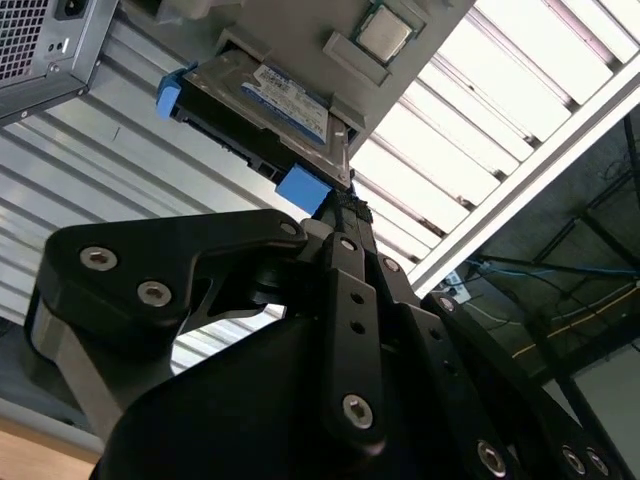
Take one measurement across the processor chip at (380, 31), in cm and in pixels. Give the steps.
Real span ≈ 3.3 cm
Edge pixels: (367, 21), (401, 48)
Apparent span = √((401 − 367)² + (48 − 21)²) = 43 px
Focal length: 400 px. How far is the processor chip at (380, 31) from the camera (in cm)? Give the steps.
Distance = focal length × real span ÷ apparent span = 400 × 3.3 ÷ 43 = 30.7 cm
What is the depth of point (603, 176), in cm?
122.2
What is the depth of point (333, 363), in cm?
7.0
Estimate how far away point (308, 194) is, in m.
0.215
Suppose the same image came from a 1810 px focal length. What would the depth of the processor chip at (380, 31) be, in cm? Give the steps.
Distance = focal length × real span ÷ apparent span = 1810 × 3.3 ÷ 43 = 138.9 cm
